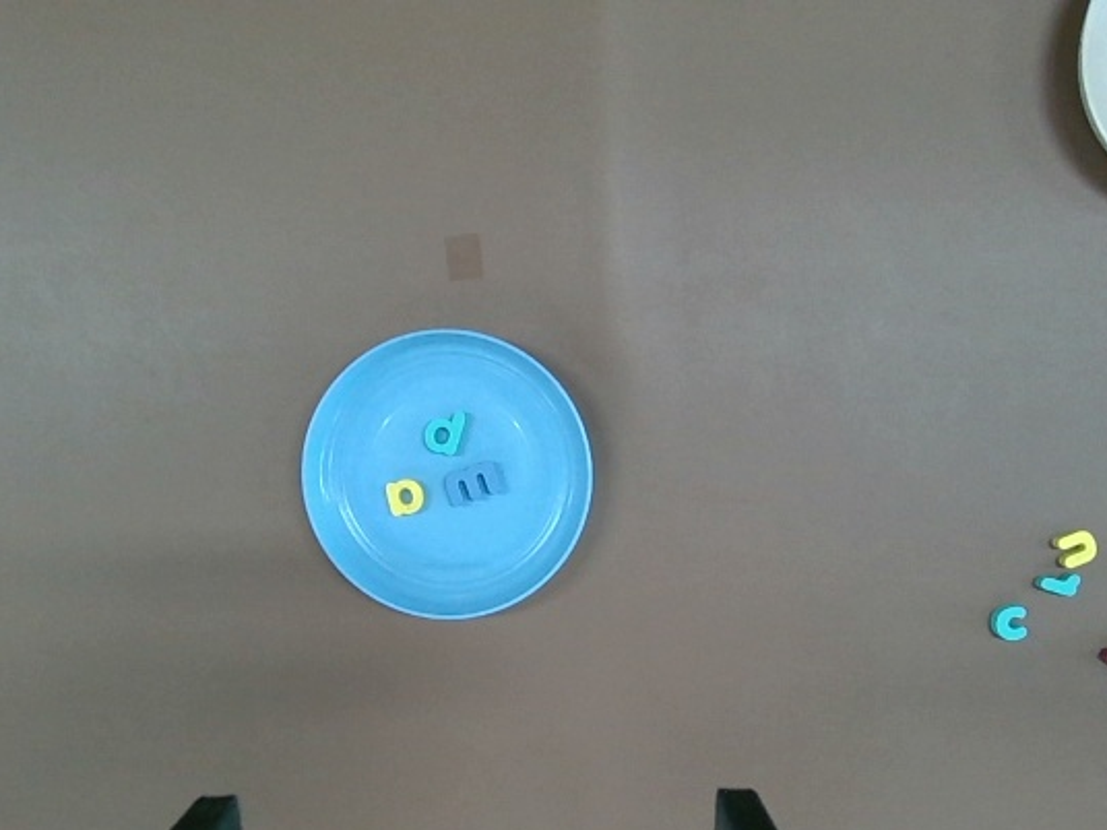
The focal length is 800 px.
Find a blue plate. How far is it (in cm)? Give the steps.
Location: (447, 455)
Edge pixels: (302, 474), (591, 474)
Size in the image = 591 - 302 = 289 px
Physical size ≈ 19.9 cm
Distance from the camera = focal length × physical size / size in the image = 800 × 19.9 / 289 = 55.1 cm
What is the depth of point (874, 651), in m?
0.58
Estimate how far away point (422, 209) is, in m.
0.55
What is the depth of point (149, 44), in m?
0.54
